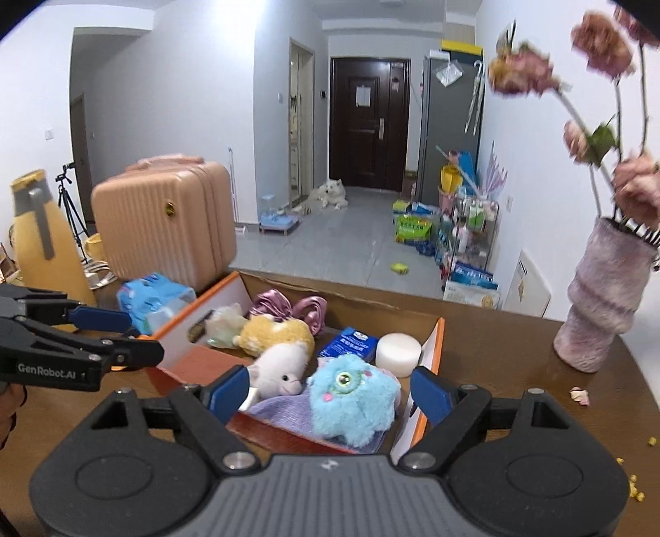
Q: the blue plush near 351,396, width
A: approximately 87 millimetres
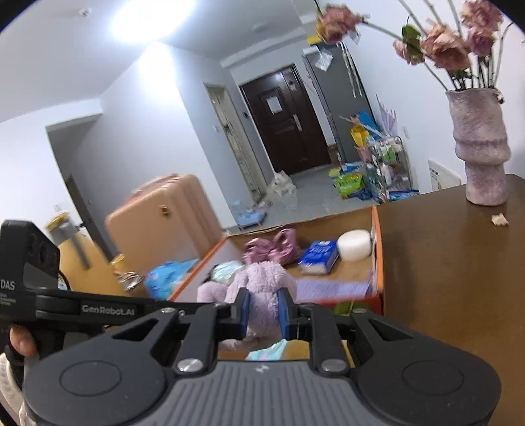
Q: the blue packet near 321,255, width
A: approximately 64 millimetres
